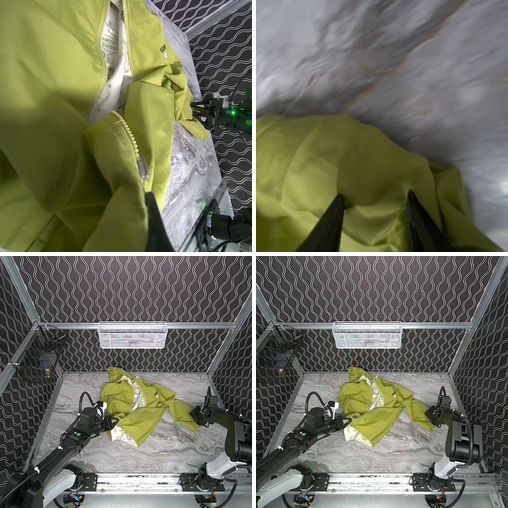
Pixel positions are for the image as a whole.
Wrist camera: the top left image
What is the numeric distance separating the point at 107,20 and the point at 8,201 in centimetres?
30.5

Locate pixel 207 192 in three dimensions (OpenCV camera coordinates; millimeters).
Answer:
(294, 222, 481)

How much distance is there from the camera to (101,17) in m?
0.246

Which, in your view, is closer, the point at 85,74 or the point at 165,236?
the point at 165,236

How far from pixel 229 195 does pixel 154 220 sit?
0.757 metres

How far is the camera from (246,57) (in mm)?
542

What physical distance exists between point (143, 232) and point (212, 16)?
2.863 ft

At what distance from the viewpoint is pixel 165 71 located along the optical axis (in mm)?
324

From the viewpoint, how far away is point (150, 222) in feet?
0.253

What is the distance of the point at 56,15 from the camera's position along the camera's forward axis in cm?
19.0

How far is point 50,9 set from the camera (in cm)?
18.6

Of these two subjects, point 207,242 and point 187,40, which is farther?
point 187,40

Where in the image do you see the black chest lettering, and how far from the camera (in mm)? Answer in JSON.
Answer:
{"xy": [162, 48], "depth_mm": 331}

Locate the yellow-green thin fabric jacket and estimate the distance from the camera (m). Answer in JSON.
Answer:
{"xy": [34, 87], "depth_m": 0.158}

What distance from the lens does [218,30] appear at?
619 mm

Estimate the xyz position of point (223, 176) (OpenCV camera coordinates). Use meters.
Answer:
(0.472, 0.228, 0.628)

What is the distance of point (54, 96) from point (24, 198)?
0.351 ft

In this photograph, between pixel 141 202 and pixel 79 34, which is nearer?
pixel 141 202

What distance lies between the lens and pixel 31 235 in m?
0.168
